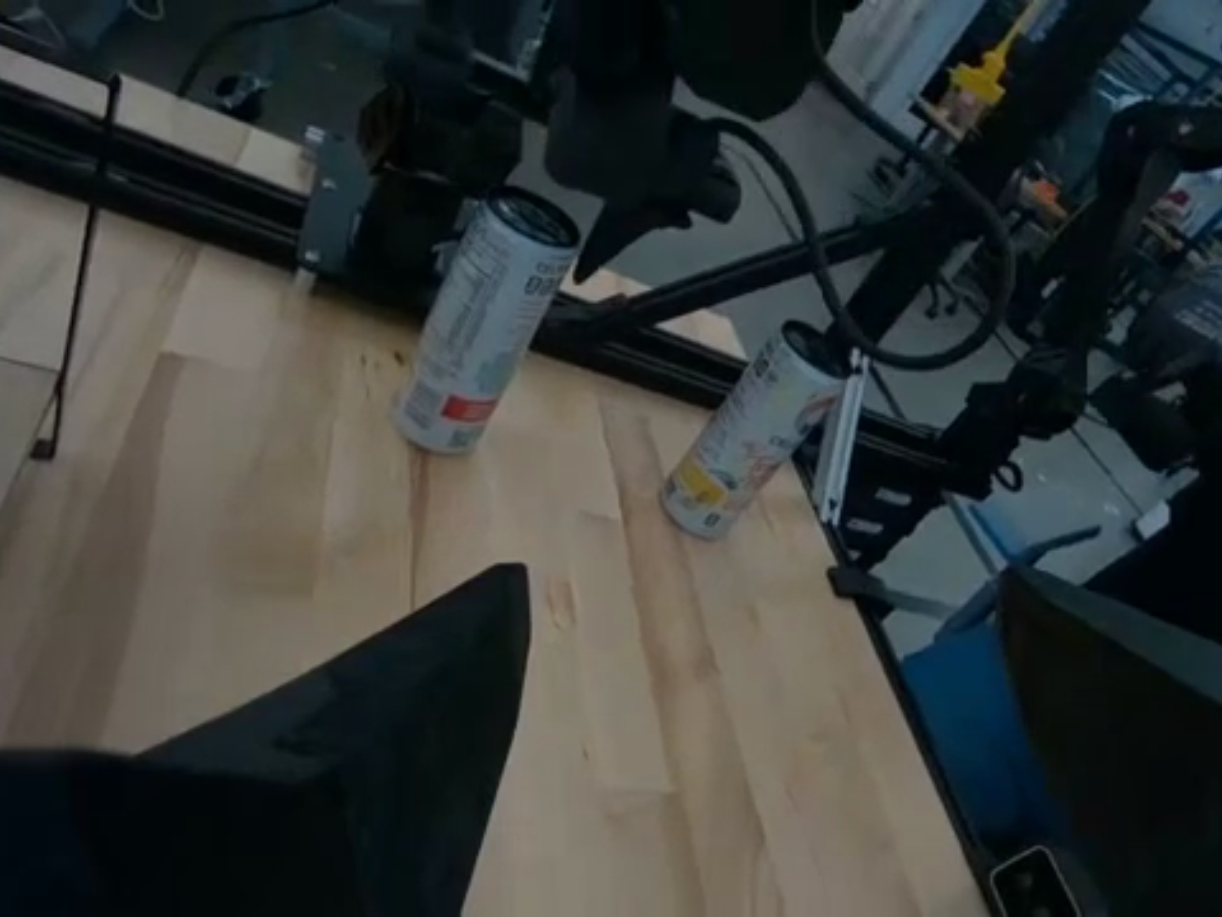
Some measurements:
- How broad is the can at (523, 240) (centimeters)? Leave out the unit.
= 5.4
- Depth estimate for the can at (523, 240), please. I need it in centimeters. Leave out the unit.
= 41.7
- Please, the length of the can at (523, 240) (centimeters)? Leave out the unit.
= 16.1
